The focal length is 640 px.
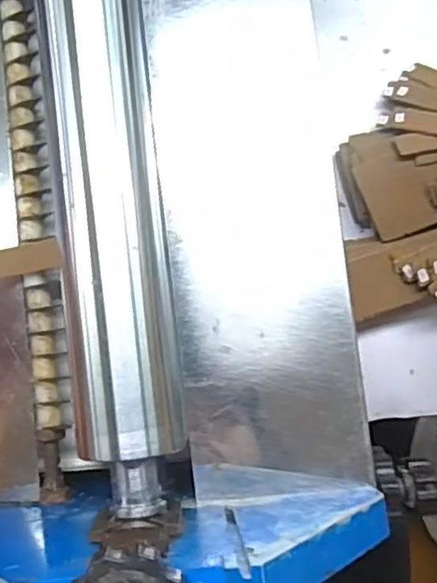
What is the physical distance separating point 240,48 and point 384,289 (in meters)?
0.19

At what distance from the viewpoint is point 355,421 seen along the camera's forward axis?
0.33 metres

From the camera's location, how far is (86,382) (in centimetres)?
28.6

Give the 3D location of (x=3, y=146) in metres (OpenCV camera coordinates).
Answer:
(-0.128, -0.086, 0.365)

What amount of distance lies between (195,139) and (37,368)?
15.5 centimetres

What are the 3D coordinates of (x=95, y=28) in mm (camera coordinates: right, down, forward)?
(-60, -125, 300)

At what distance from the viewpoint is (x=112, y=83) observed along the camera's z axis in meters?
0.30

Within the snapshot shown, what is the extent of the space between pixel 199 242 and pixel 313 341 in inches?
3.05

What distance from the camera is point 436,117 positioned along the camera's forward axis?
455 millimetres

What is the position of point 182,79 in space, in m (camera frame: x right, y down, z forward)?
(-0.021, -0.115, 0.347)

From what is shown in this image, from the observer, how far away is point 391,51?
491 millimetres

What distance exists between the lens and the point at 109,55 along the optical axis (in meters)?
0.30

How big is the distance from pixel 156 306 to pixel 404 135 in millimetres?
244

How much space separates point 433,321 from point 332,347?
0.17 metres

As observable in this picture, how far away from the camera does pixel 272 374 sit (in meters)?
0.33

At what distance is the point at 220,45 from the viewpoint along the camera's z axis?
0.35 metres

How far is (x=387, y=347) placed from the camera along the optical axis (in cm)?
47.7

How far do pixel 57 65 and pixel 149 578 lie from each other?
225mm
